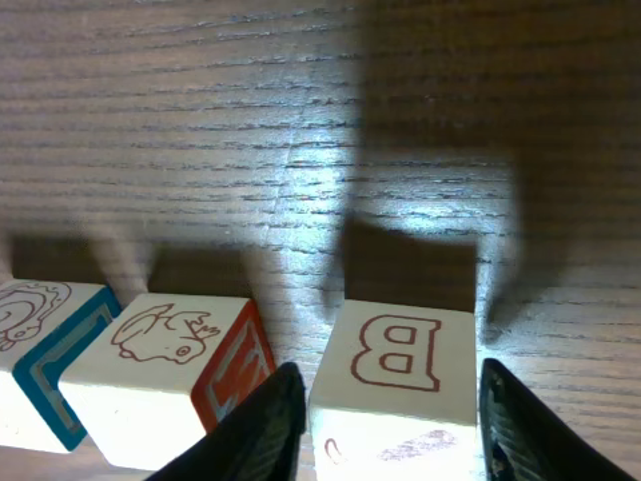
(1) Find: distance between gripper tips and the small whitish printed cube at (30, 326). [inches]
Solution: 3.2 inches
